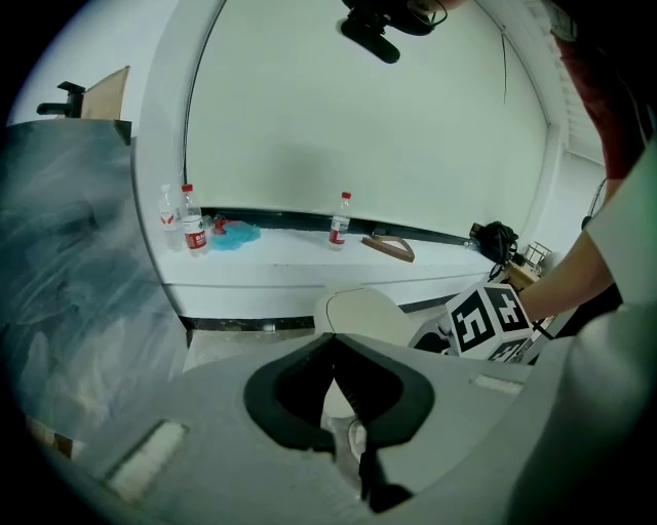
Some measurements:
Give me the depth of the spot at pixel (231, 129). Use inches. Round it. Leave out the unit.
16

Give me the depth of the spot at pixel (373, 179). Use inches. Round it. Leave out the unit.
24

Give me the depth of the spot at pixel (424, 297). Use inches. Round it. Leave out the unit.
33

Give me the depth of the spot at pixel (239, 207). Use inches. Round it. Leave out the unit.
22

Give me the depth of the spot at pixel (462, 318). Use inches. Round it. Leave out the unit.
5

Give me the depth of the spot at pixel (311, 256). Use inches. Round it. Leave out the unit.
22

